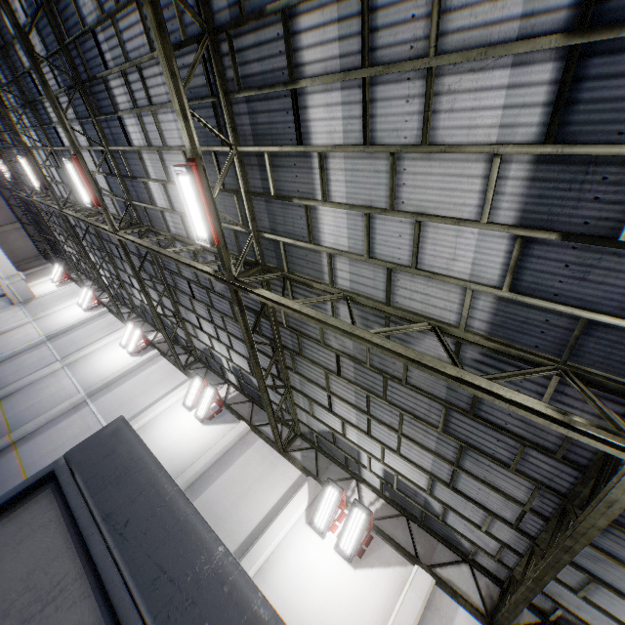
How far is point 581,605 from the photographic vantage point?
685 cm

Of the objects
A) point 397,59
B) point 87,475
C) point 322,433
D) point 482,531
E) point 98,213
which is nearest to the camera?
point 87,475

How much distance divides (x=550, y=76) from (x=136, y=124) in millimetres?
10287

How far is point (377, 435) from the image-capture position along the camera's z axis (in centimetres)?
895

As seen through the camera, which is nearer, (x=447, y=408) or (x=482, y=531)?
(x=447, y=408)

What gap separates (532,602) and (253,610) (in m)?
11.0

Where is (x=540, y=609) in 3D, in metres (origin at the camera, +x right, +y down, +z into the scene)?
(5.73, 7.47, 7.86)

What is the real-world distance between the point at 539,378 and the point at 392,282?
2800 mm

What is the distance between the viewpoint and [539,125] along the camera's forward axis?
11.4ft

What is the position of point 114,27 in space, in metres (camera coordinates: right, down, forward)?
(-4.78, -6.89, 7.56)

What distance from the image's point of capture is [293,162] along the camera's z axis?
19.9 ft

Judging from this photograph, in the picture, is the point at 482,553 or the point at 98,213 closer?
the point at 482,553

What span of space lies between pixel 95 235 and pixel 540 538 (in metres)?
23.6

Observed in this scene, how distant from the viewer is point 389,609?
8.16 metres

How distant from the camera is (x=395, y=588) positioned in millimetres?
8492

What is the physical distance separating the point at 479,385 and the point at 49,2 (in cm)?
1475

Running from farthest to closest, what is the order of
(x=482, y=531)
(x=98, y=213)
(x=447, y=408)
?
1. (x=98, y=213)
2. (x=482, y=531)
3. (x=447, y=408)

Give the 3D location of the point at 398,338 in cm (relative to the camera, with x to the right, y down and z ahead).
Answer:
(180, 54, 651)

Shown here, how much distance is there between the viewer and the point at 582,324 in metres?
4.10

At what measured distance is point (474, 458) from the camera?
6797mm

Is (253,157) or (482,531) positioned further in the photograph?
(482,531)

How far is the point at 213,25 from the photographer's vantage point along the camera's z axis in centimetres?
570

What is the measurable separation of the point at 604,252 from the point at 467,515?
7.33 m
